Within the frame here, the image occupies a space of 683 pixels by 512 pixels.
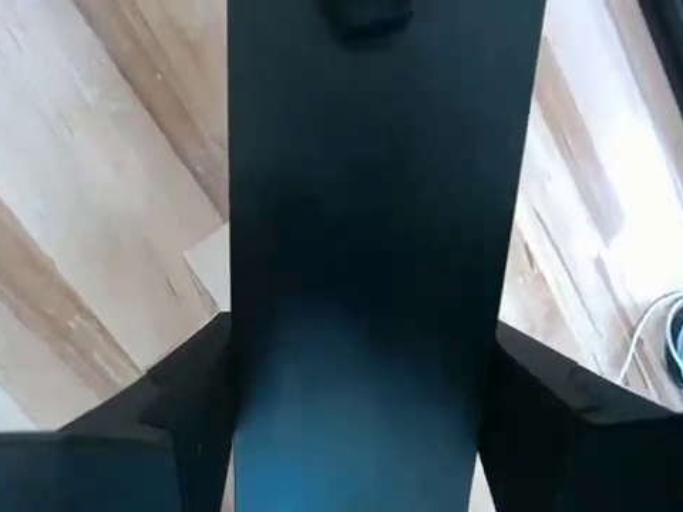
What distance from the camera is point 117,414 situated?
2.26 inches

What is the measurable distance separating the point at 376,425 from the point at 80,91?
182 mm

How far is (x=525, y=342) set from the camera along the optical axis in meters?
0.087

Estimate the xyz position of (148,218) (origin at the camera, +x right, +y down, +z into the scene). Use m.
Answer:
(-0.087, -0.017, 0.199)

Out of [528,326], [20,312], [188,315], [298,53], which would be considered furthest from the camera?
[528,326]

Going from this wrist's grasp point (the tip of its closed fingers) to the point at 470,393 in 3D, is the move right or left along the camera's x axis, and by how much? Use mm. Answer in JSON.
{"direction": "right", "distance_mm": 23}

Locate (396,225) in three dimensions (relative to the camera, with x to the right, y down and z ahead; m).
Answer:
(0.009, -0.005, 0.078)

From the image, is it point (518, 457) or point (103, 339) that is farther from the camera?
point (103, 339)

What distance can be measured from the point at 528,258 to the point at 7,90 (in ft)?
0.958

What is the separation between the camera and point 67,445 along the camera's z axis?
0.108ft

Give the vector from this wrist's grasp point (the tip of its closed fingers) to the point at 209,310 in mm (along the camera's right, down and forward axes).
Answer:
(-63, 7, 103)

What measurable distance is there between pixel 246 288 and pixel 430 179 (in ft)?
0.119

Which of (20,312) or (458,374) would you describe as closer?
(458,374)

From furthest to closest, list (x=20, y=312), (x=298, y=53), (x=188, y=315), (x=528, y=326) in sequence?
(x=528, y=326), (x=188, y=315), (x=20, y=312), (x=298, y=53)

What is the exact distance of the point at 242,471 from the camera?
0.306 feet

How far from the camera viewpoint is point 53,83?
7.08 inches

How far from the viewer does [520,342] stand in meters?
0.088

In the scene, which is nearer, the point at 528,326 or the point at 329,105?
the point at 329,105

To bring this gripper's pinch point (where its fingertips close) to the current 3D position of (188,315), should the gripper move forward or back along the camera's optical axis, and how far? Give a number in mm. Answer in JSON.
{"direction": "forward", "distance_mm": 99}

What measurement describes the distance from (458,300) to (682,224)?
1.240ft

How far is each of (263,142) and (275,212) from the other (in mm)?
12

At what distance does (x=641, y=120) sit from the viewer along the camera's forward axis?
1.176ft

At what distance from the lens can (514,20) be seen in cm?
6.8

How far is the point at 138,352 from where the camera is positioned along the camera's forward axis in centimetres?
19.8

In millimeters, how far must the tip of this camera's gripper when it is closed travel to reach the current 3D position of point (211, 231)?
126

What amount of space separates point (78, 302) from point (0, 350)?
0.113ft

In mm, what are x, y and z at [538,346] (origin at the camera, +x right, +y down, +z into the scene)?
(35, 16, 85)
